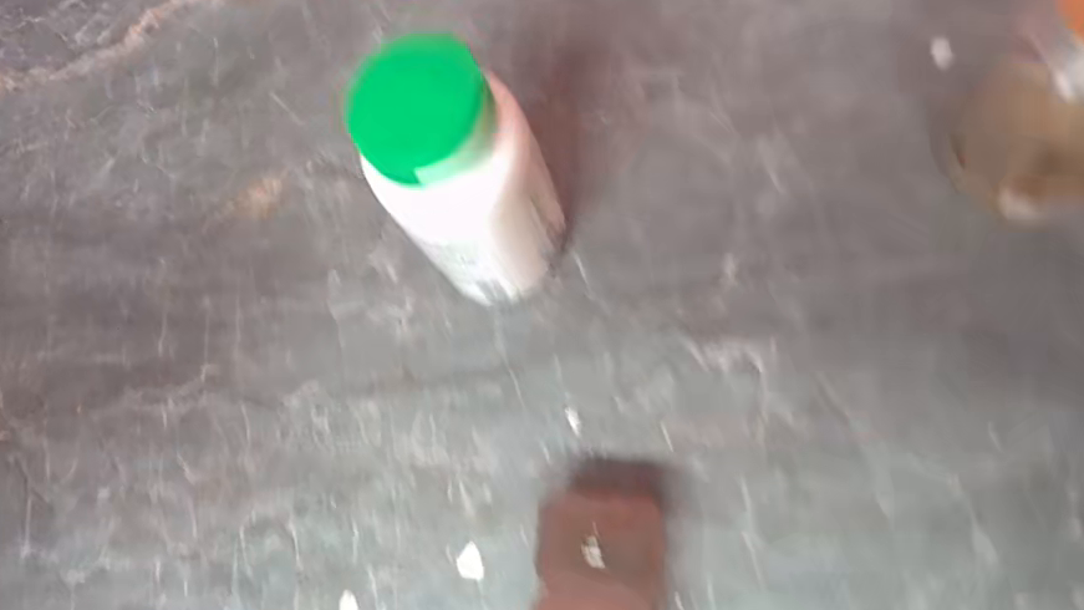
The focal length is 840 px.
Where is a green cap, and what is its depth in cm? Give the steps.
Pixel: (418, 92)
Edges: (358, 146), (474, 58)
Apparent size = √((474 − 358)² + (146 − 58)²) = 146 px
Real size ≈ 3.8 cm
Distance from the camera = focal length × real size / apparent size = 840 × 3.8 / 146 = 21.9 cm
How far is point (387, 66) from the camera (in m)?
0.232
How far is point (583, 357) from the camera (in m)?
0.308
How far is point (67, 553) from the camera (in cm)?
33.9
